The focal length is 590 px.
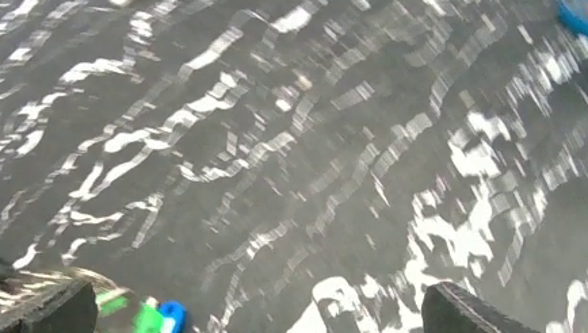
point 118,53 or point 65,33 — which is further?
point 65,33

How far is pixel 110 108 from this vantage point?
18.49 inches

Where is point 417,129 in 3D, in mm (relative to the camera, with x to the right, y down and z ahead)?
(76, -22, 366)

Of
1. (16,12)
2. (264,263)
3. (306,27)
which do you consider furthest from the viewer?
(16,12)

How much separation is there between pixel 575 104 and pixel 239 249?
8.38 inches

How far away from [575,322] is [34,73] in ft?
1.557

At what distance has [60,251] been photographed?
39.8 centimetres

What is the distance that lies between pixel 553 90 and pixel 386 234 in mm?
133

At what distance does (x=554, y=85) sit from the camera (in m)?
0.354

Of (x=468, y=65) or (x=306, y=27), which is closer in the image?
(x=468, y=65)

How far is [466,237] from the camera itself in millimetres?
314

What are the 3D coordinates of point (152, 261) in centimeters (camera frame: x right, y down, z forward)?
(-9.0, 6.1, 36.8)

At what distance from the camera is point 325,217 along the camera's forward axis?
34.9 cm

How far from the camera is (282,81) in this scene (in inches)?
16.83

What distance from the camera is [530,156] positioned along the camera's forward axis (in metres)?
0.332

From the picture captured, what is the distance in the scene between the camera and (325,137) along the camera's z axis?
0.385 m

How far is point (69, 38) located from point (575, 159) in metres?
0.437

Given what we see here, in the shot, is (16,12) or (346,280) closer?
(346,280)

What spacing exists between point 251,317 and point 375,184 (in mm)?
107

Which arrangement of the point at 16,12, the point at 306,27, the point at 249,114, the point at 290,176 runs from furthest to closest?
the point at 16,12
the point at 306,27
the point at 249,114
the point at 290,176

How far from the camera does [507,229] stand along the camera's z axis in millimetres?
310

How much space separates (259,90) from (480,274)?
0.685ft

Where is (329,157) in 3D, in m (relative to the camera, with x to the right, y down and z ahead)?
(0.023, -0.005, 0.374)
